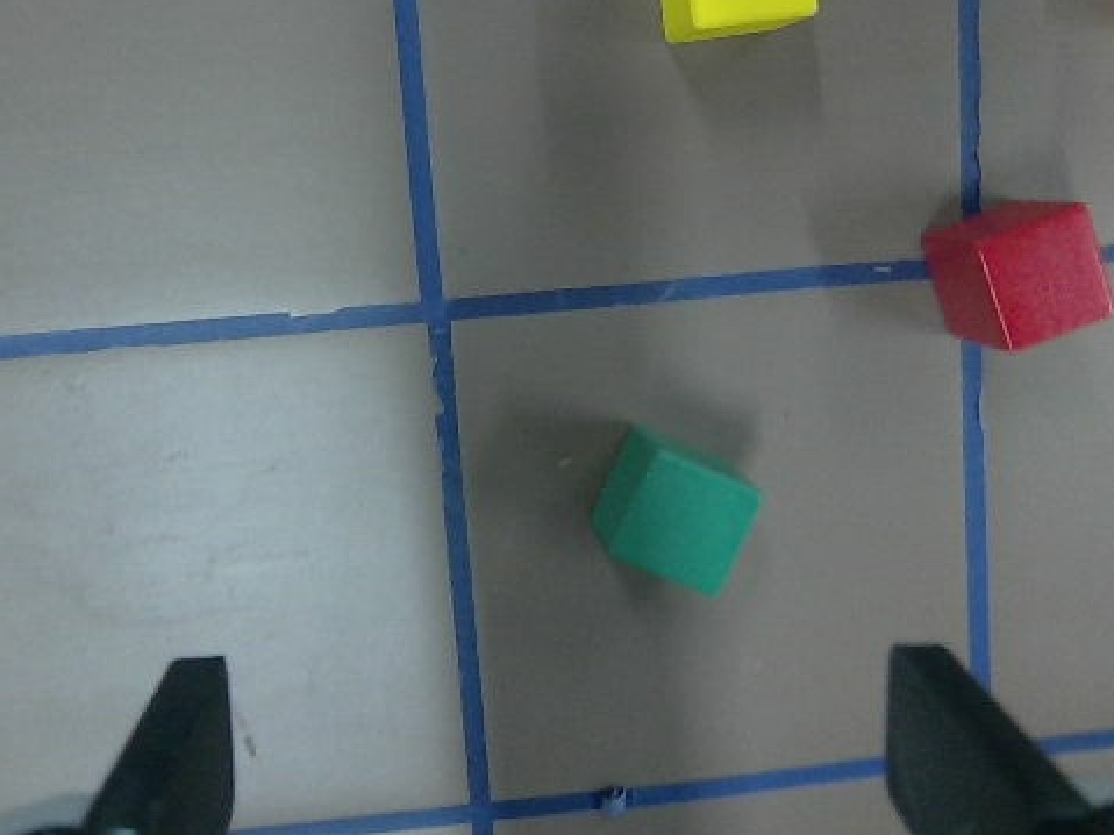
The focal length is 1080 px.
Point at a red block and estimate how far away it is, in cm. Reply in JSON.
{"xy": [1022, 282], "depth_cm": 43.5}
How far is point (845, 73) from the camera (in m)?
0.470
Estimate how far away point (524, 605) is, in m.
0.489
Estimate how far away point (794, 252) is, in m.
0.478
